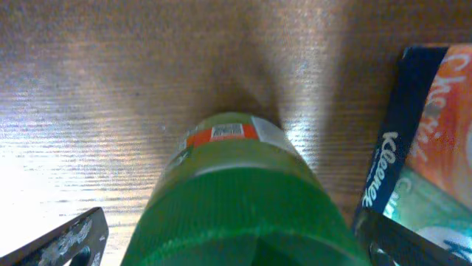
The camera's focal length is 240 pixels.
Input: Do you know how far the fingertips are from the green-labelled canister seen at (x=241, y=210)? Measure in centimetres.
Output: 4.9 centimetres
